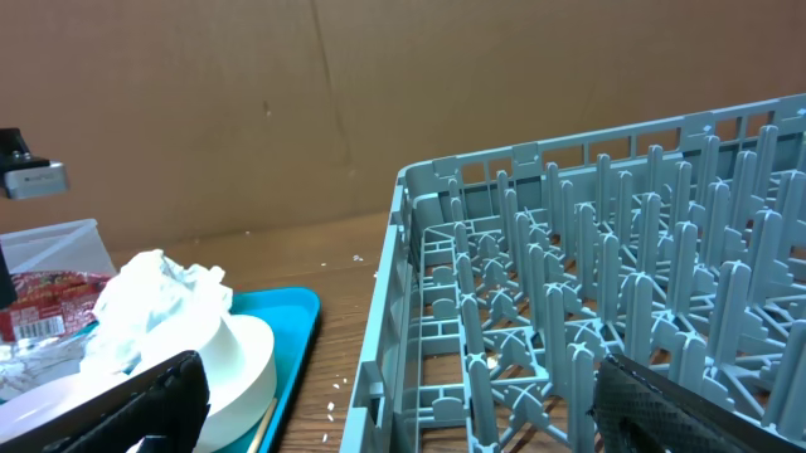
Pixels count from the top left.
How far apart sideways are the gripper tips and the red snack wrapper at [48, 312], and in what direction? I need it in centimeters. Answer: 32.0 to the left
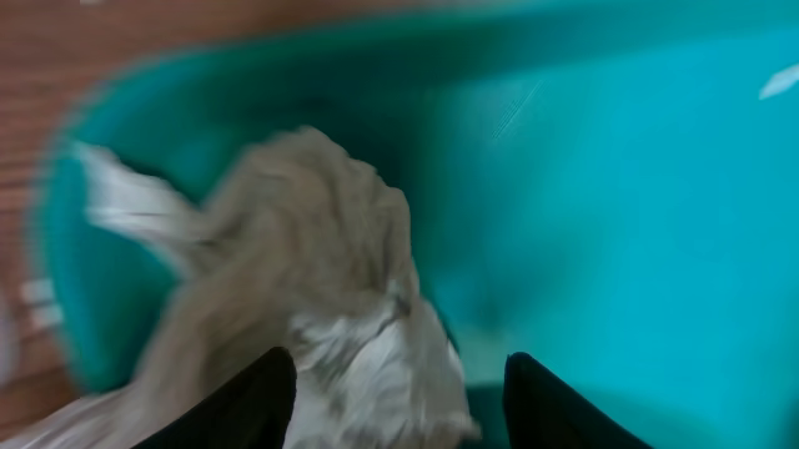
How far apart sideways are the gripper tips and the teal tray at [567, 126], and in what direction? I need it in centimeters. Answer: 4.1 to the right
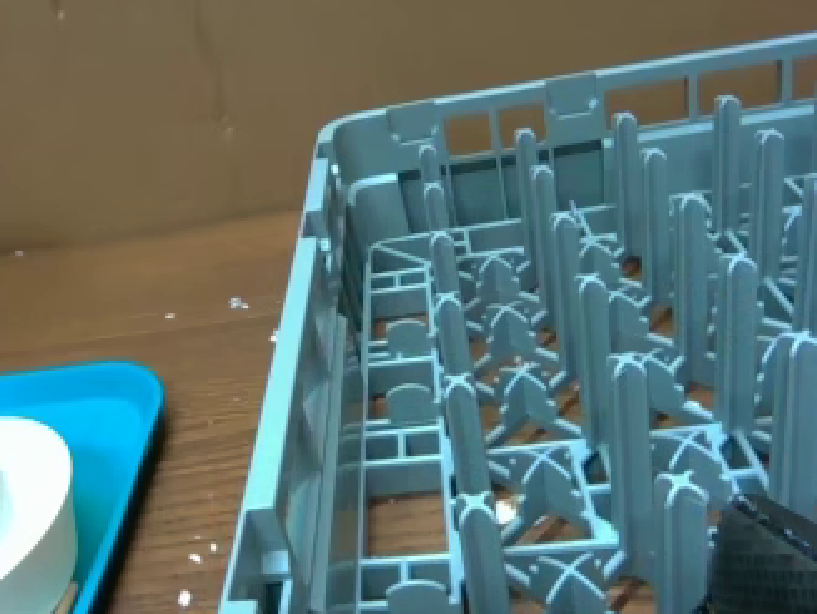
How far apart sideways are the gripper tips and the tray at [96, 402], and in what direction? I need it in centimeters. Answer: 12.8 to the left
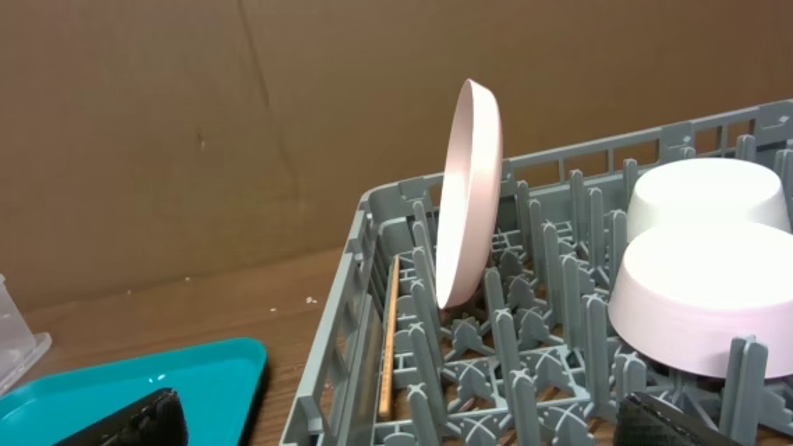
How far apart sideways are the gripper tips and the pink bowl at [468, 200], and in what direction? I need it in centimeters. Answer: 4.3 to the right
